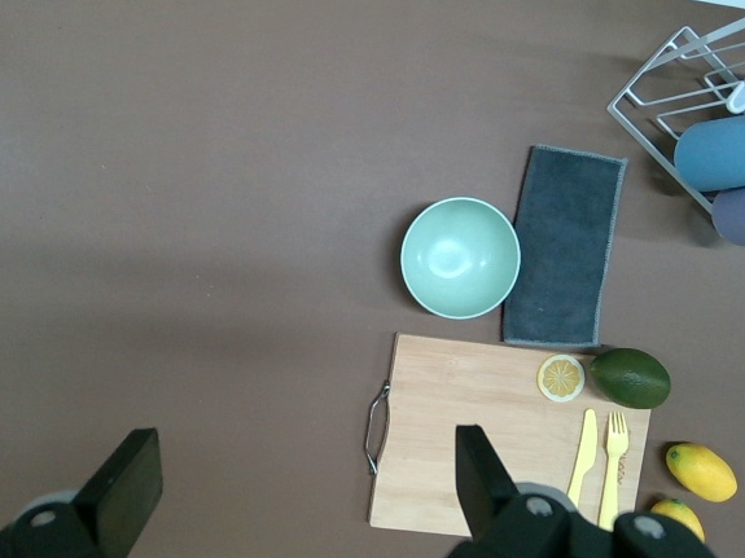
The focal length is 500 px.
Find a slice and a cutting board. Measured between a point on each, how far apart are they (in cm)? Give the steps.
Slice: pixel (562, 372), depth ≈ 60.0 cm
Cutting board: pixel (450, 385), depth ≈ 59.4 cm
Difference in the image plane ≈ 13.8 cm
Depth difference = 60.0 − 59.4 = 0.6 cm
Distance = √(difference in the image plane² + depth difference²) = √(13.8² + 0.6²) = 13.8 cm
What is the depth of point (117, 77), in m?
0.561
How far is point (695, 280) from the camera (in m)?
0.621
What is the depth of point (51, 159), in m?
0.561
